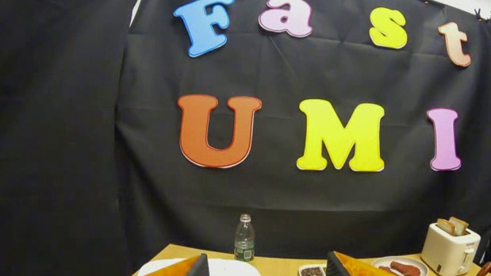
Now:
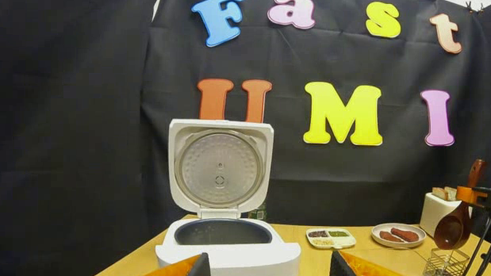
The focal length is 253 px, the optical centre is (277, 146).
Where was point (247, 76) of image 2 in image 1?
[234, 92]
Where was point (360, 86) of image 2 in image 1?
[361, 104]
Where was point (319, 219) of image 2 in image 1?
[313, 252]
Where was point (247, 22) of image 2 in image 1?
[236, 29]
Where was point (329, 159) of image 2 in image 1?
[325, 187]
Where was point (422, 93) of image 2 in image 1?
[428, 112]
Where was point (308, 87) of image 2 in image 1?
[303, 105]
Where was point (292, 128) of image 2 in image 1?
[284, 151]
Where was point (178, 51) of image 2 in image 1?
[157, 62]
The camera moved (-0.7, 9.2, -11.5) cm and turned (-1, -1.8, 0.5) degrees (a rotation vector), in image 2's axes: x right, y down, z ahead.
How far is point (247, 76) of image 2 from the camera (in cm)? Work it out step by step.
Match in image 1: (234, 92)
Lens distortion: too large to triangulate
Depth by eye ≈ 101.5 cm
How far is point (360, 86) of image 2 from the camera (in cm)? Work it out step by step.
Match in image 1: (361, 104)
Lens distortion: too large to triangulate
Depth by eye ≈ 100.4 cm
